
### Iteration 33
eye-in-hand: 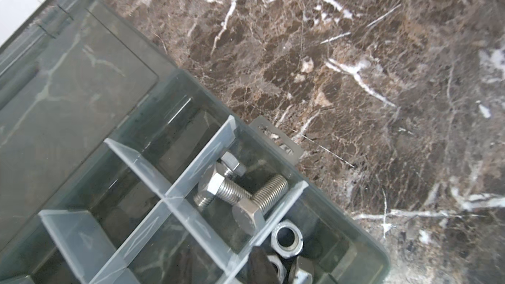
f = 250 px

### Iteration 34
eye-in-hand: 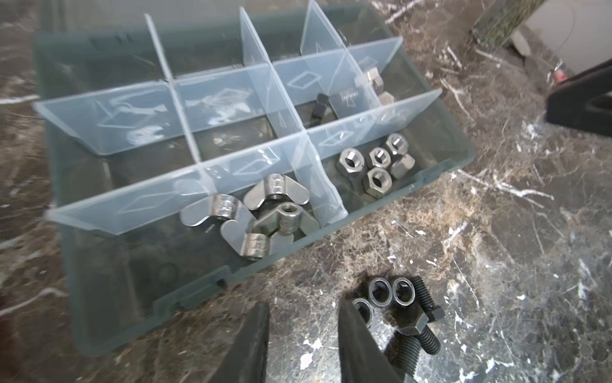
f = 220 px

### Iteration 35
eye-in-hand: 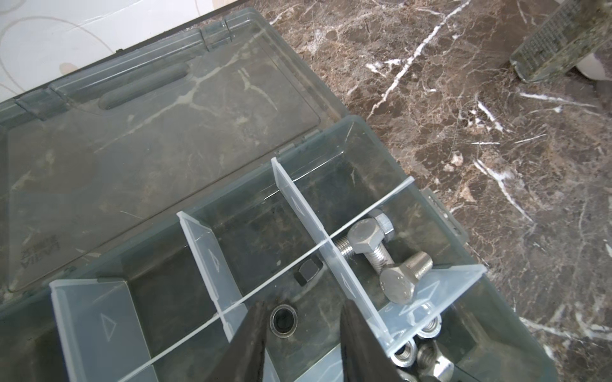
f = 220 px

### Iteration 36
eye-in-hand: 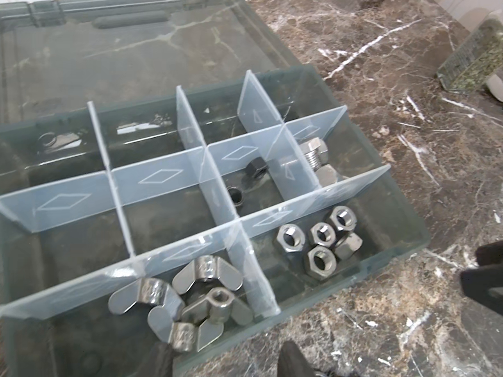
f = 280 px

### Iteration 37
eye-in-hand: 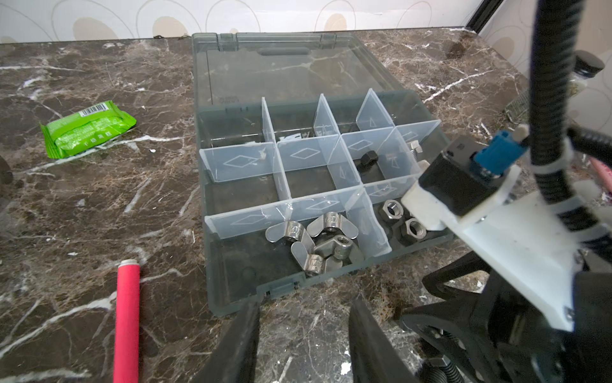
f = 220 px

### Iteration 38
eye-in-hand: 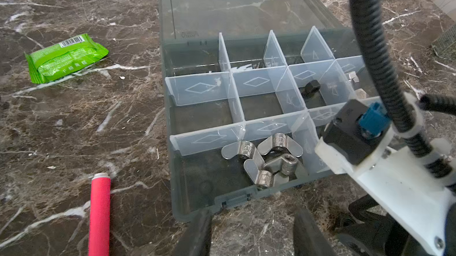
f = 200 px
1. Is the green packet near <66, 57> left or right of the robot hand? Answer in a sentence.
I'm going with left.
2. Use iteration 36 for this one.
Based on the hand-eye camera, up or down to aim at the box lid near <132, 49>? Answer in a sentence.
That's a move up.
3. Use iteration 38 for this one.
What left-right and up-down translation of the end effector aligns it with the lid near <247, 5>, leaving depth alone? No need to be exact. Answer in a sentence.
You'd go 1cm to the left and 9cm up.
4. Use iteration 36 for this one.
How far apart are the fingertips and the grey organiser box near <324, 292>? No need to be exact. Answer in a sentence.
The grey organiser box near <324, 292> is 12cm away.
